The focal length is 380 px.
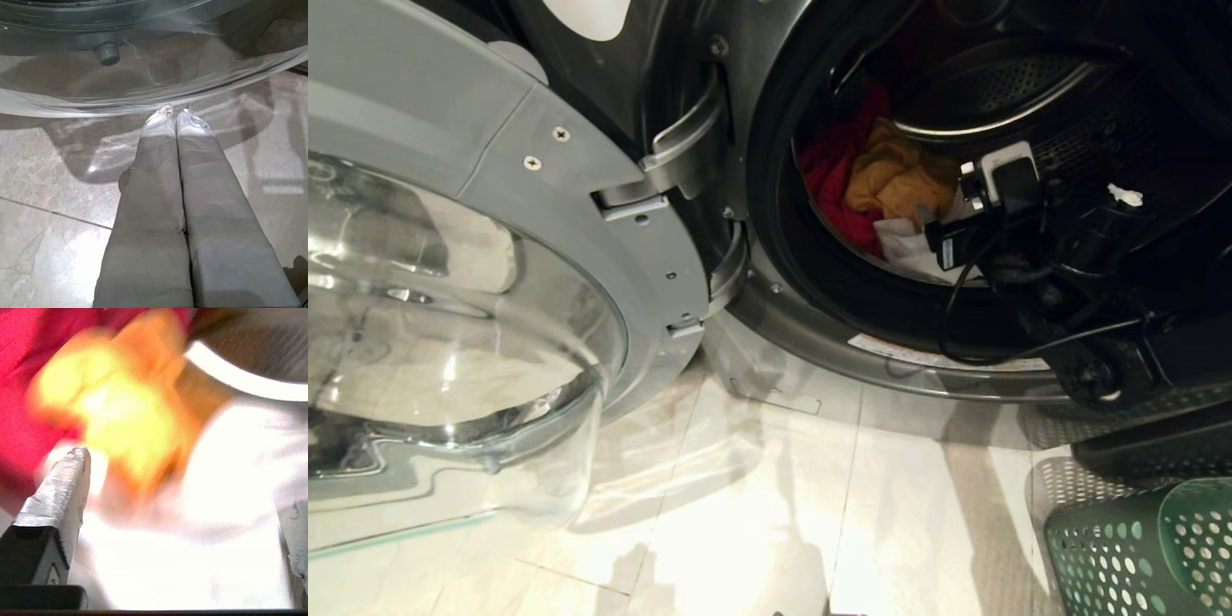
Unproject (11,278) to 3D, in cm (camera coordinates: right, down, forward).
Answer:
(-24.2, 20.9, 63.1)

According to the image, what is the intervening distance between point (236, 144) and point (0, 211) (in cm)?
44.2

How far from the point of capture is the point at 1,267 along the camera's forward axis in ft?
2.080

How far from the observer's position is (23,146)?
0.688 meters

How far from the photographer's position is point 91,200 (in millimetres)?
675

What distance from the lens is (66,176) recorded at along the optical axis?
68.1 cm

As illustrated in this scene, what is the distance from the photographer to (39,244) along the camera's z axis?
649mm

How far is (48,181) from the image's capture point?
67.6cm

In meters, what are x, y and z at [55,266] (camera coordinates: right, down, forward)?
(-0.170, 0.190, 0.642)

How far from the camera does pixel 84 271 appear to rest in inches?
25.36

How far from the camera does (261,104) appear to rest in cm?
74.0

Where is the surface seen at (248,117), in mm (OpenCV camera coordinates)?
(178, -70, 731)

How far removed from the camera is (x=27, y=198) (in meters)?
0.666
